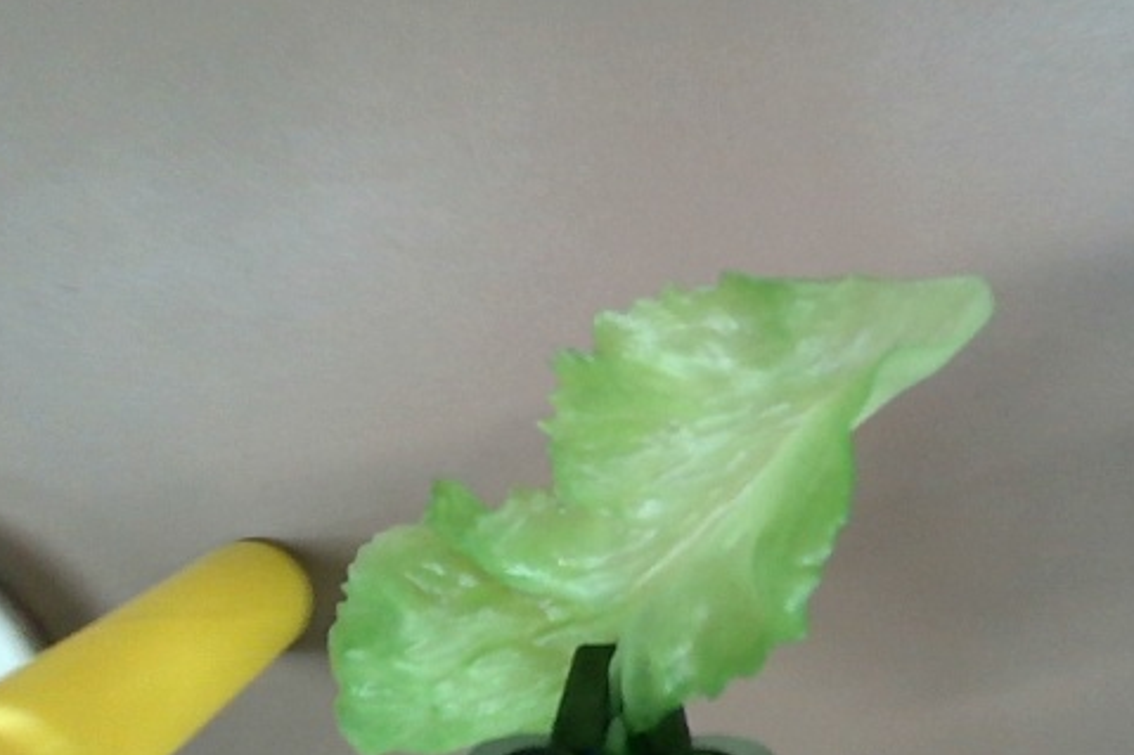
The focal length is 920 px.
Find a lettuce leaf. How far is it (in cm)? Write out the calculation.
Pixel: (675, 543)
Opposite edges: (418, 752), (898, 282)
Size in the image = √((898 - 418)² + (752 - 282)²) = 672 px
Physical size ≈ 12.7 cm
Distance = focal length × physical size / size in the image = 920 × 12.7 / 672 = 17.4 cm
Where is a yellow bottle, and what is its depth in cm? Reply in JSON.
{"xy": [55, 744], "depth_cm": 22.9}
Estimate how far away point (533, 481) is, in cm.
33.5
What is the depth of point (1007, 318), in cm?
32.1
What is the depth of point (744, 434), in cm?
17.0
